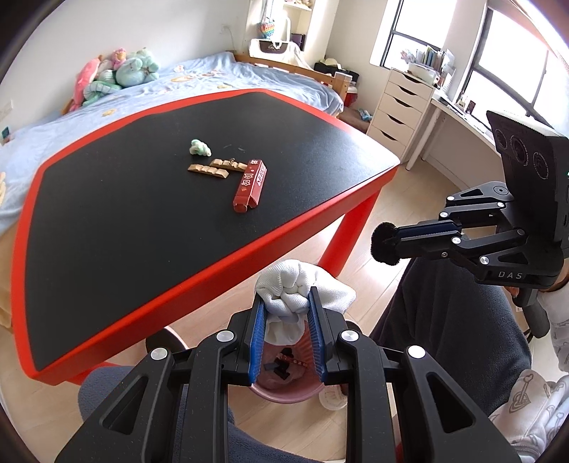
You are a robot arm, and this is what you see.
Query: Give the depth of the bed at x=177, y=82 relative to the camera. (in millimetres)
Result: 820 mm
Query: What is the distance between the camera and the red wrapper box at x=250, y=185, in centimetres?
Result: 24.2 cm
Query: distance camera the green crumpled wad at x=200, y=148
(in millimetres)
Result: 279 mm
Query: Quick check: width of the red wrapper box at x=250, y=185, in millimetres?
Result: 27 mm
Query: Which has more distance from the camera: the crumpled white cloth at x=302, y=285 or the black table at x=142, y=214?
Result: the black table
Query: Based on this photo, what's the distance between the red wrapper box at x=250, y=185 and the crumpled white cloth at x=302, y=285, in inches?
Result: 6.5 in
